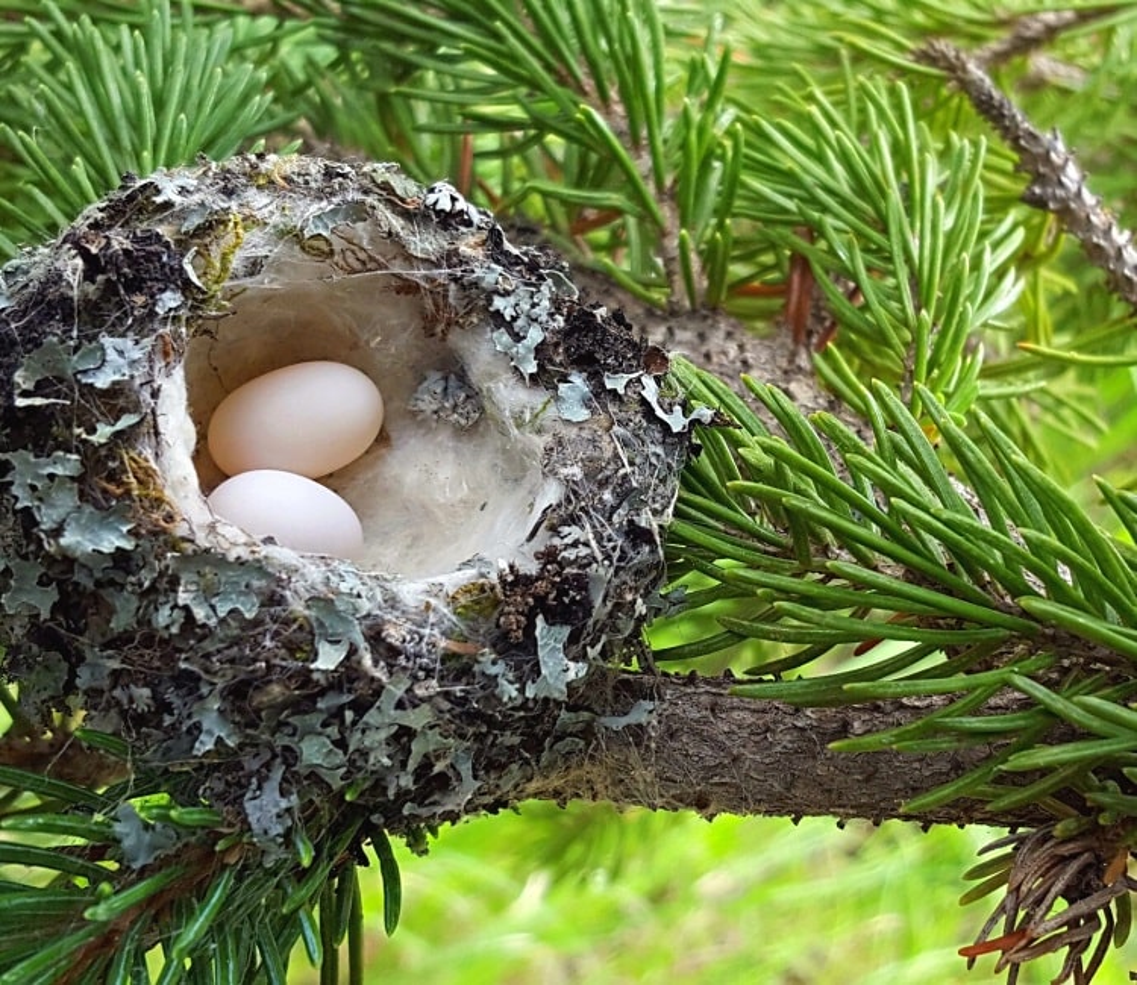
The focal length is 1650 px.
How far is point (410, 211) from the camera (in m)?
0.11
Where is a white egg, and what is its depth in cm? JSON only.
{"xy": [297, 420], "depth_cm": 12.5}
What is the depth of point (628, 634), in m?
0.10
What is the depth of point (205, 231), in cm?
10.7
